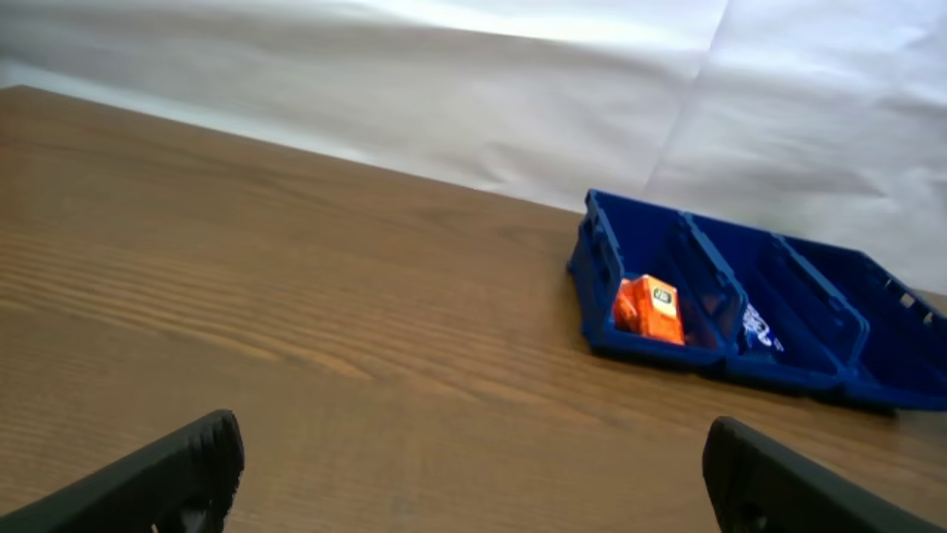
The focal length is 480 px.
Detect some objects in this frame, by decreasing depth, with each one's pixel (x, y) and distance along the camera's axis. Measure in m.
blue snack packet: [756, 336]; 0.405 m
orange box: [645, 305]; 0.386 m
blue plastic bin: [850, 330]; 0.366 m

